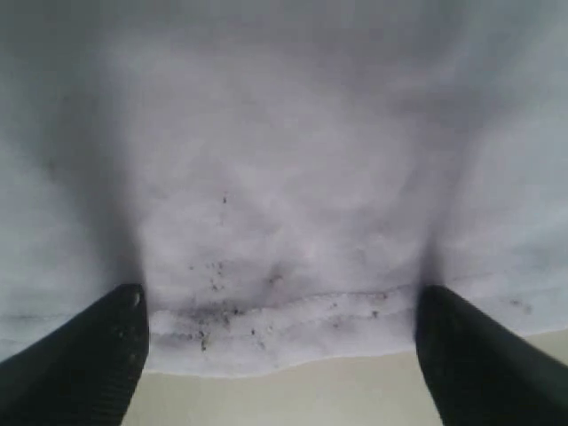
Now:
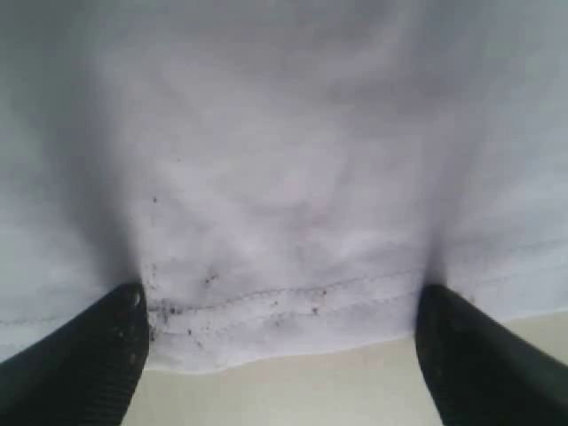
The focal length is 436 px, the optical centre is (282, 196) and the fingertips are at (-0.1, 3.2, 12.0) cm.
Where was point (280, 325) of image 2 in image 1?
[338, 327]
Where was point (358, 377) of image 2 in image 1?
[410, 380]
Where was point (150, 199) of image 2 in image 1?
[220, 199]
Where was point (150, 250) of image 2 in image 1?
[217, 249]
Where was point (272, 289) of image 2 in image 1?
[332, 292]
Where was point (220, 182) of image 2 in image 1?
[289, 185]
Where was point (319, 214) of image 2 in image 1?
[382, 220]
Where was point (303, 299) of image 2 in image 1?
[363, 302]
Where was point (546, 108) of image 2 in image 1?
out of view
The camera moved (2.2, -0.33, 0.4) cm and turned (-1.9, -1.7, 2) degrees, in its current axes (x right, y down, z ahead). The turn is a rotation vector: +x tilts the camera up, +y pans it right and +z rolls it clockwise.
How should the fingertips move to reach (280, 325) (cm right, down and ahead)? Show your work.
In image 1: (338, 327)
Lens distortion: small
With the camera's turn undone = (338, 327) rotated by (1.9, 1.7, -2) degrees = (355, 310)
Parallax in x = 355 - 280 = 75 px
Pixels from centre = 355 - 282 = 73 px
Depth = (focal length × move right - pixels from centre × move ahead) / parallax = (436 × 2.2 - 73 × 0.4) / 75 = (959.2 - 29.2) / 75 = 930 / 75 = 12.4 cm
Right of the camera = (x - centre x) × depth / focal length = (280 - 282) × 12.4 / 436 = -0.1 cm
Down from the camera = (y - centre y) × depth / focal length = (325 - 196) × 12.4 / 436 = 3.7 cm
Offset = (right, down, depth) - fingertips = (-0.1, 3.7, 12.4) - (-0.1, 3.2, 12.0) = (0.0, 0.5, 0.4) cm
Is that point where the fingertips would close? yes
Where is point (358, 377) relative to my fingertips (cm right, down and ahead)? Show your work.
In image 1: (410, 380)
Lens distortion: small
With the camera's turn undone = (410, 380) rotated by (1.9, 1.7, -2) degrees = (428, 360)
Parallax in x = 428 - 358 = 70 px
Pixels from centre = 428 - 282 = 146 px
Depth = (focal length × move right - pixels from centre × move ahead) / parallax = (436 × 2.2 - 146 × 0.4) / 70 = (959.2 - 58.4) / 70 = 900.8 / 70 = 12.9 cm
Right of the camera = (x - centre x) × depth / focal length = (358 - 282) × 12.9 / 436 = 2.2 cm
Down from the camera = (y - centre y) × depth / focal length = (377 - 196) × 12.9 / 436 = 5.4 cm
Offset = (right, down, depth) - fingertips = (2.2, 5.4, 12.9) - (-0.1, 3.2, 12.0) = (2.3, 2.2, 0.9) cm
Is that point where the fingertips would close? no
